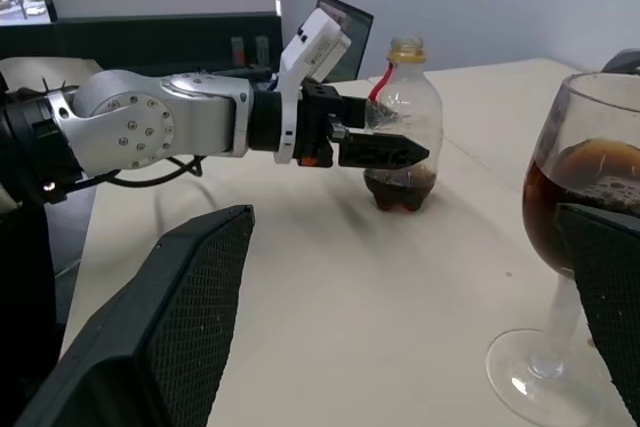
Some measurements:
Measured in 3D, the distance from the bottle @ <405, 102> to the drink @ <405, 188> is 71 mm.
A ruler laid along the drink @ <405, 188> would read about 53 mm.
